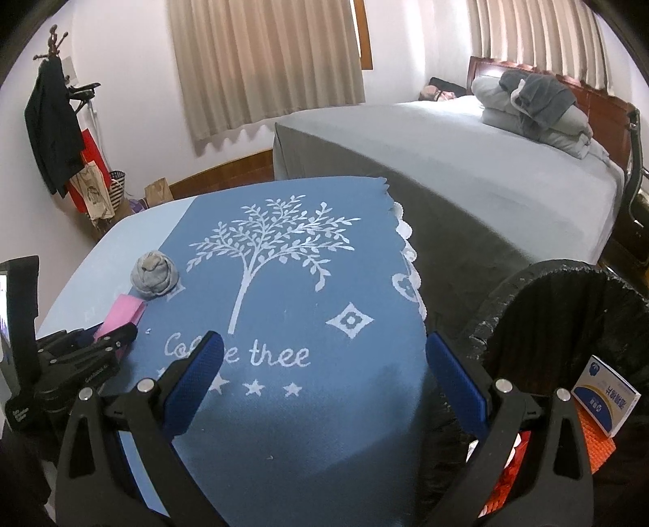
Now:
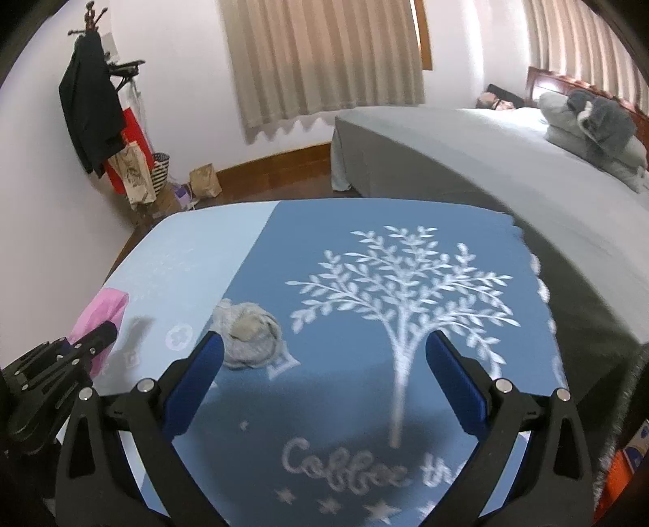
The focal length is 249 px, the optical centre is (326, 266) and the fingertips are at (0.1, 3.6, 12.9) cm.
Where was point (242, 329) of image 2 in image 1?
[148, 262]
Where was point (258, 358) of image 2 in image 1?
[159, 285]
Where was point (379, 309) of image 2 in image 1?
[242, 250]
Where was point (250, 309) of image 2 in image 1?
[155, 252]
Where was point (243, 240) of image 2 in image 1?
[169, 224]
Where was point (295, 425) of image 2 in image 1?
[175, 325]
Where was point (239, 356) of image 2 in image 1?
[147, 282]
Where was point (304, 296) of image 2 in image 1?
[198, 250]
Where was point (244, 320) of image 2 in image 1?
[150, 258]
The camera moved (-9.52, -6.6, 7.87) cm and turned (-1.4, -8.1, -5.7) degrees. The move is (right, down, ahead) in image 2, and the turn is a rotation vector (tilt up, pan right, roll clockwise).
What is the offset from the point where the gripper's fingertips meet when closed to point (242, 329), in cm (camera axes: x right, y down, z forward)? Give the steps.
Same point in image 1: (148, 262)
Lens distortion: too large to triangulate
Depth by eye ≈ 15.2 cm
Right of the camera ≈ -5.5 cm
Down from the camera ≈ 4.1 cm
Offset = (right, down, depth) − fingertips = (-5.5, 4.1, 15.2) − (0.1, 3.6, 12.9) = (-5.6, 0.5, 2.3) cm
Would the fingertips close on that exact spot? no
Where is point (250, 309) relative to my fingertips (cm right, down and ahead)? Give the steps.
Same point in image 1: (155, 252)
Lens distortion: too large to triangulate
Depth by eye ≈ 16.4 cm
Right of the camera ≈ -5.2 cm
Down from the camera ≈ 3.0 cm
Offset = (right, down, depth) − fingertips = (-5.2, 3.0, 16.4) − (0.1, 3.6, 12.9) = (-5.3, -0.6, 3.5) cm
Would the fingertips close on that exact spot? no
